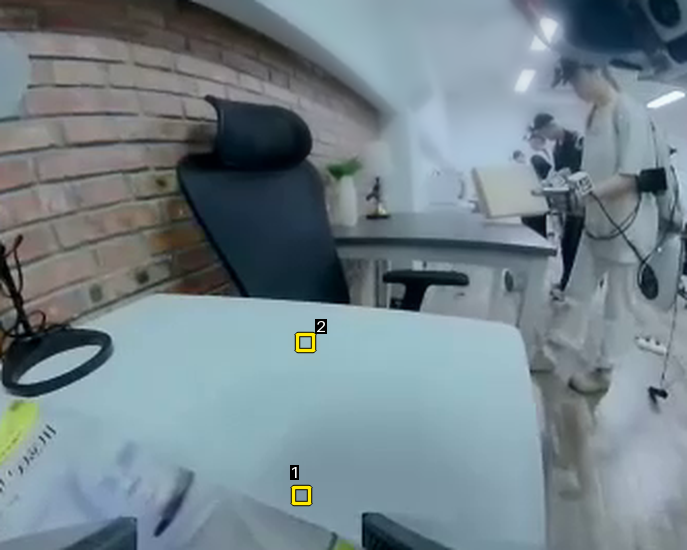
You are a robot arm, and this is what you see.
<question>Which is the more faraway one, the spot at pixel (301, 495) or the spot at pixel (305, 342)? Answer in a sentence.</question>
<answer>The spot at pixel (305, 342) is farther.</answer>
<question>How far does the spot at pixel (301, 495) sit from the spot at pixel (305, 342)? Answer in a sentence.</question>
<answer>They're about 18.5 cm apart.</answer>
